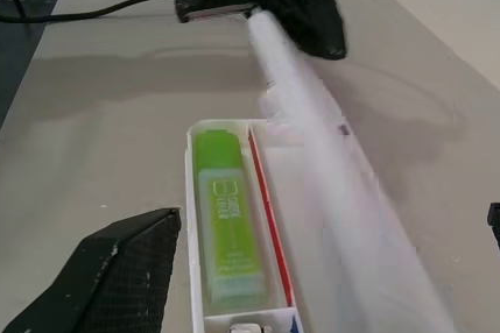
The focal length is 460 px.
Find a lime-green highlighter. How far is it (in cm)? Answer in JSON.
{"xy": [236, 278], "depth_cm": 20.0}
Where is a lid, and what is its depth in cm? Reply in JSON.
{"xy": [217, 149], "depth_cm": 25.7}
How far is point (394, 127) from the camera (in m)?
0.343
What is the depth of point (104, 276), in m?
0.067
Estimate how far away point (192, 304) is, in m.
0.195
